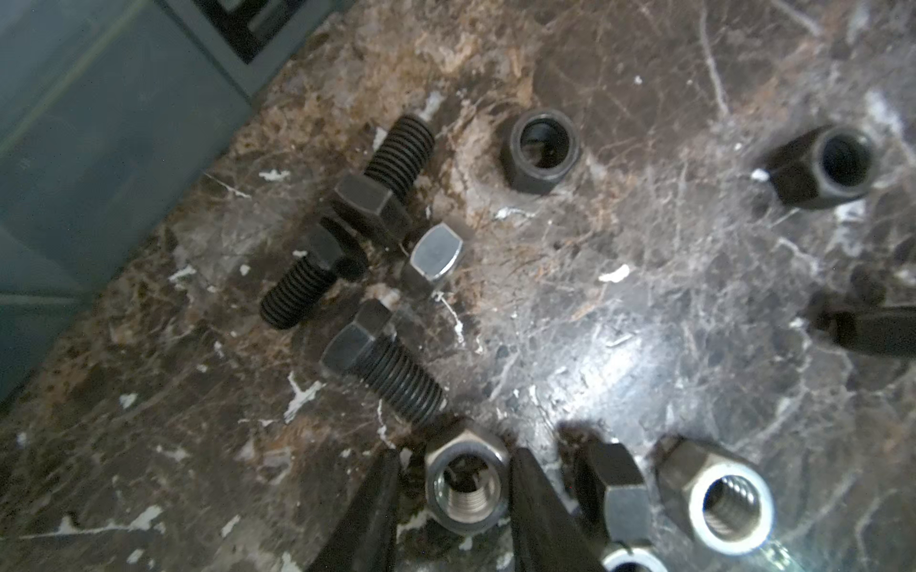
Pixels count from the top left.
[request] Please work out how wide the black nut at (542, 144) is. Give it in cm. No need to be exact.
[reply] 2 centimetres.
[request] At what distance from the camera does the black nut at (542, 144) appear (cm)? No need to be exact.
[reply] 10 centimetres.
